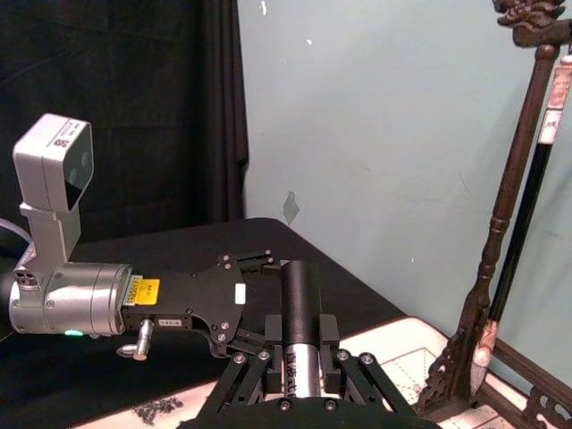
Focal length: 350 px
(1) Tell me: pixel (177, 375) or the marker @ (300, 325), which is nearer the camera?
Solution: The nearer one is the marker @ (300, 325).
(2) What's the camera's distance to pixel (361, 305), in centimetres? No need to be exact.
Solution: That's 52 centimetres.
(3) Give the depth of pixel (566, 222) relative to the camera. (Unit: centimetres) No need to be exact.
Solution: It's 32 centimetres away.
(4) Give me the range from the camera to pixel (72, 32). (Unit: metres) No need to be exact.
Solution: Somewhere near 0.70 metres.
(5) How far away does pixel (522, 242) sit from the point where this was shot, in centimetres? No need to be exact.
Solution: Somewhere near 25 centimetres.
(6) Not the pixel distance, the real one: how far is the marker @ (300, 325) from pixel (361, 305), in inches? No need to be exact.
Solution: About 15 inches.
